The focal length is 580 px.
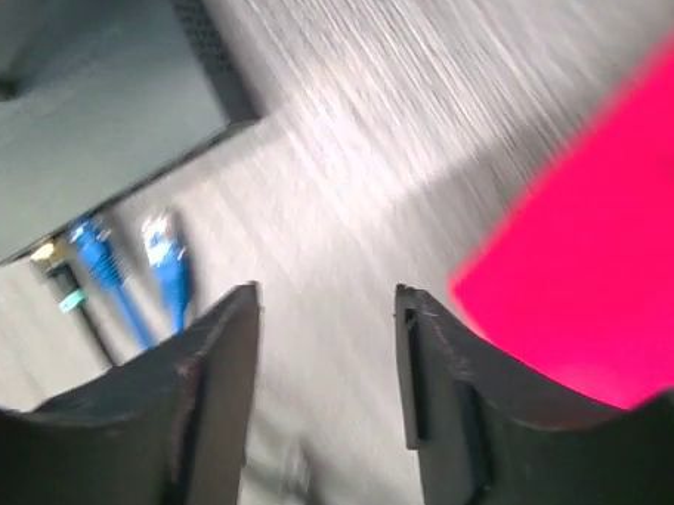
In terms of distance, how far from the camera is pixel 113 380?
8.6 cm

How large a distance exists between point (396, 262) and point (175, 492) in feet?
0.522

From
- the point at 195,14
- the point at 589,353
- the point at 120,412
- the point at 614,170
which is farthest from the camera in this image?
the point at 195,14

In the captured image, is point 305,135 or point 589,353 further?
point 305,135

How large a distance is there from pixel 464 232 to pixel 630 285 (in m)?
0.058

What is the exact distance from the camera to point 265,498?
0.287 metres

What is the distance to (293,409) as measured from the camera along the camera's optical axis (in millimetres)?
267

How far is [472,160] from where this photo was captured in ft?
0.675

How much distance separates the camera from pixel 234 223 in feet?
0.827

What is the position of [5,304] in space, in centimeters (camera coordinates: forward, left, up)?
(32.5, 18.7, -2.9)

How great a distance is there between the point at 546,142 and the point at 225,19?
0.132 m

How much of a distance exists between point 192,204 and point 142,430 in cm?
20.1

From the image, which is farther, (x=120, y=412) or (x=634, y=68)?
(x=634, y=68)

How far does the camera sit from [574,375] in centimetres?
20.2

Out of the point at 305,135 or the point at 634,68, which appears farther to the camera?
the point at 305,135

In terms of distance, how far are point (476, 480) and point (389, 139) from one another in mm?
159

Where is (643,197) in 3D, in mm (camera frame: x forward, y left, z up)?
(173, -93, 17)

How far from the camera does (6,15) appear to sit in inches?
9.34

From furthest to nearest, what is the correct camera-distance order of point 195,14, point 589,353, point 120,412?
1. point 195,14
2. point 589,353
3. point 120,412

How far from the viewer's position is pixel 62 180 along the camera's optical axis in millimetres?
250

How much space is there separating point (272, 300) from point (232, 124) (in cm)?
8.0

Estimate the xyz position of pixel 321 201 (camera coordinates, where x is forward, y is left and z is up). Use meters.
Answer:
(0.233, 0.006, 0.021)

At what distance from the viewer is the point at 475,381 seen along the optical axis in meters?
0.085
